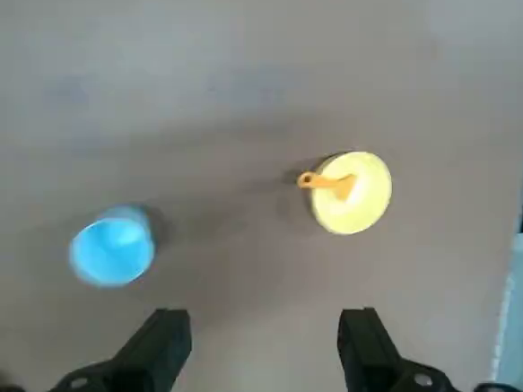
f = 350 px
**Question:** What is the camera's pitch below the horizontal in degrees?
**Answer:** 69

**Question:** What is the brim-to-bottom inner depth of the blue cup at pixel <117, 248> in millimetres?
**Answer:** 78

